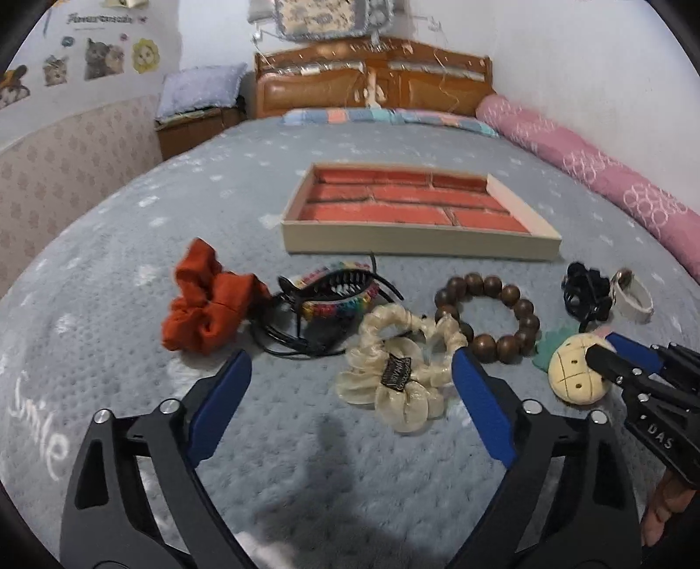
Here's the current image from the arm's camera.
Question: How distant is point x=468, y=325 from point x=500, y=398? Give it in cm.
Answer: Just about 11.5 centimeters.

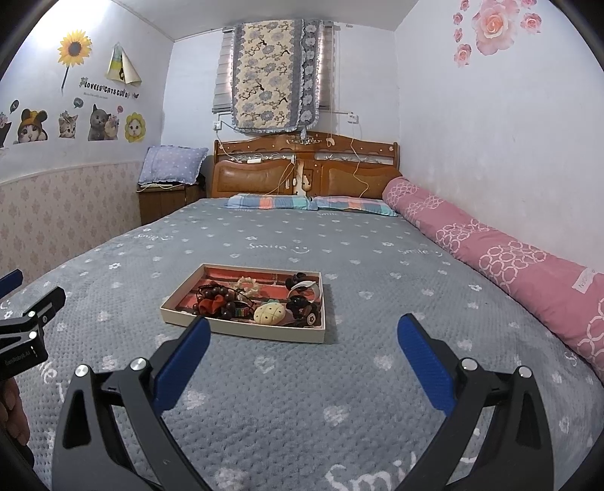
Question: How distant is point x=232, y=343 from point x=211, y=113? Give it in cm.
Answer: Just about 236.8 centimeters.

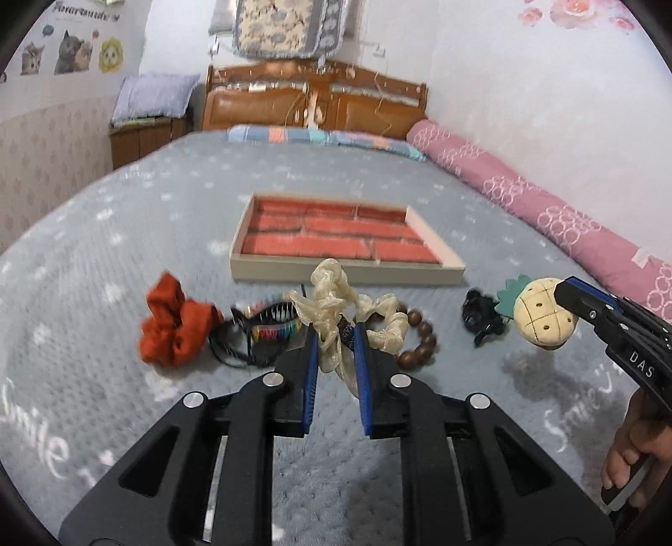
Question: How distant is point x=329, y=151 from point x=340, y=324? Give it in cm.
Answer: Just about 128.6 centimeters.

